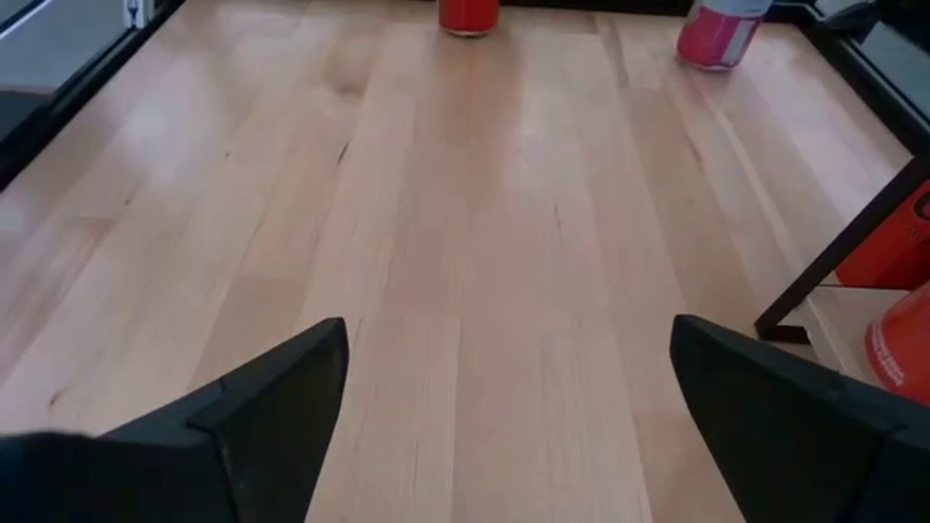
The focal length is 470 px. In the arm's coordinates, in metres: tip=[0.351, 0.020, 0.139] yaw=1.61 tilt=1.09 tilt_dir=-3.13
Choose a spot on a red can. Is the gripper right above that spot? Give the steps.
Red can: pixel (472, 21)
Spot straight below the gripper: (475, 502)
Error right in the image ≈ 0.003 m
Error up in the image ≈ 0.437 m
Image right, in the arm's axes = (cos(yaw), sin(yaw)) = (cos(1.61), sin(1.61)) = (-0.039, 0.999)
Image up, in the arm's axes = (-sin(yaw), cos(yaw)) = (-0.999, -0.039)
Move = error right · image right + error up · image up = 0.003 · (-0.039, 0.999) + 0.437 · (-0.999, -0.039) = (-0.437, -0.014) m
New position = tip + move = (0.351, 0.020) + (-0.437, -0.014) = (-0.086, 0.006) m
Distance to move = √((-0.437)² + (-0.014)²) = 0.437 m
Lined up (within 0.02 m)? 0.437 ≥ 0.02, so no
